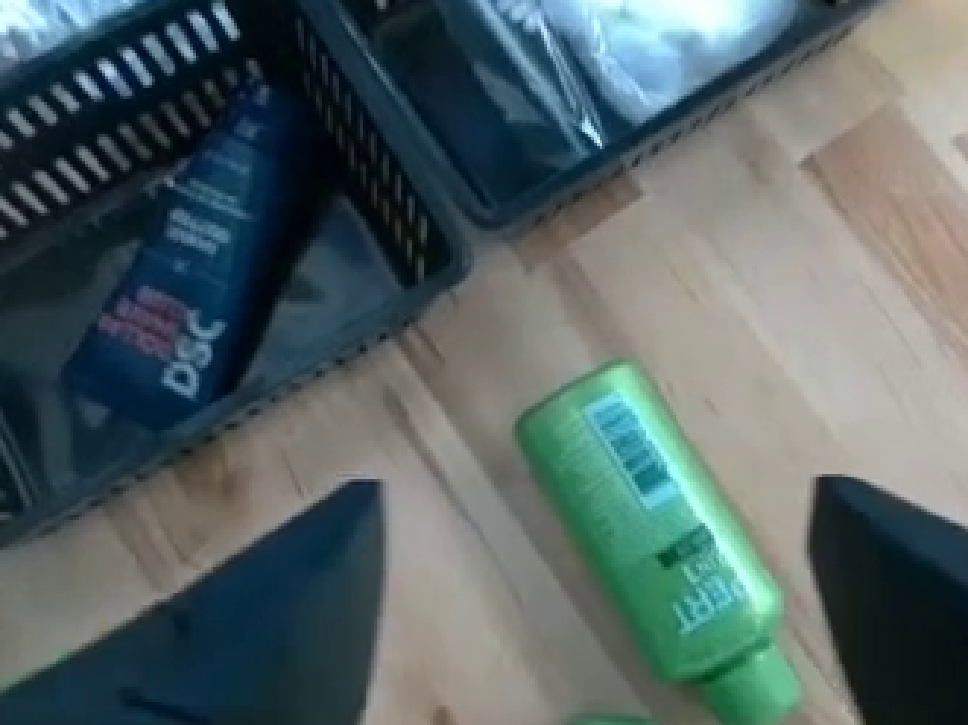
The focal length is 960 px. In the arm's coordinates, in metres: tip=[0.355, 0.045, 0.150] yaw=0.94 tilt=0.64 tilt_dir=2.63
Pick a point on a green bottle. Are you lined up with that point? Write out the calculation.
Green bottle: pixel (659, 533)
Where the gripper would land if it went straight down: (617, 573)
Error right in the picture ≈ 0.011 m
Error up in the picture ≈ 0.010 m
Picture right, in the arm's axes = (cos(yaw), sin(yaw)) = (cos(0.94), sin(0.94)) = (0.590, 0.808)
Picture up, in the arm's axes = (-sin(yaw), cos(yaw)) = (-0.808, 0.590)
Move = error right * picture right + error up * picture up = 0.011 * (0.590, 0.808) + 0.010 * (-0.808, 0.590) = (-0.002, 0.015) m
Goal = tip + move = (0.355, 0.045) + (-0.002, 0.015) = (0.353, 0.060) m
Length of the move = sqrt((-0.002)^2 + 0.015^2) = 0.015 m
Lined up (within 0.02 m)? 0.015 < 0.02, so yes
